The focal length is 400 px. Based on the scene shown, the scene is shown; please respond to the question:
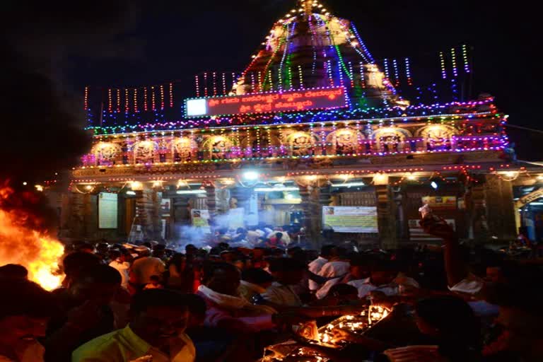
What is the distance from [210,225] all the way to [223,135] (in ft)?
18.7

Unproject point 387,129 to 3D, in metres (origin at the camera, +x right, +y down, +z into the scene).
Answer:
(6.67, -2.98, 23.22)

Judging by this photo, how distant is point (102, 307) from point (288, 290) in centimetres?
209

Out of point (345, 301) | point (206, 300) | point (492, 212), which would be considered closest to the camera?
point (206, 300)

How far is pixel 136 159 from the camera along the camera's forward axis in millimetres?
25703

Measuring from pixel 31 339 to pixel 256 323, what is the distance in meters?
1.62

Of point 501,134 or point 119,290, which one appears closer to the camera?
point 119,290

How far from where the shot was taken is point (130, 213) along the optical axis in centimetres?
2941

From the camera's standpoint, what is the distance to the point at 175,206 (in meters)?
28.0

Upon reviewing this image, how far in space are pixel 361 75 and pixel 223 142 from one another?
41.7 ft

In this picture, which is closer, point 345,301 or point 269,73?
point 345,301

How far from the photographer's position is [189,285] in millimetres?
6820

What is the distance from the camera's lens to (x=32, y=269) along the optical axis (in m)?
9.34

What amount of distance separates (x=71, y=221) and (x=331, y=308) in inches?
983

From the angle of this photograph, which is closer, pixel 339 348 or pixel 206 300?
pixel 339 348

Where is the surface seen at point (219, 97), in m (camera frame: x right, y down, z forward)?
(-3.42, -5.47, 26.66)

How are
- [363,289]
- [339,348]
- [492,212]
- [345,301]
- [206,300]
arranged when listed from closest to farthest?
[339,348], [206,300], [345,301], [363,289], [492,212]

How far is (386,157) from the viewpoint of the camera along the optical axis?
22094 mm

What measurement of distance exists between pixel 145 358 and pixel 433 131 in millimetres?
23087

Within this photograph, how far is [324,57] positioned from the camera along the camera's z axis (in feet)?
103

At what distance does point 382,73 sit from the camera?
31594mm

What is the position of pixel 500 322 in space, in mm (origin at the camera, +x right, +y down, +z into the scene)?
(1356, 838, 2393)

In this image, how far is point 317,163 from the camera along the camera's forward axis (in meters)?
22.6
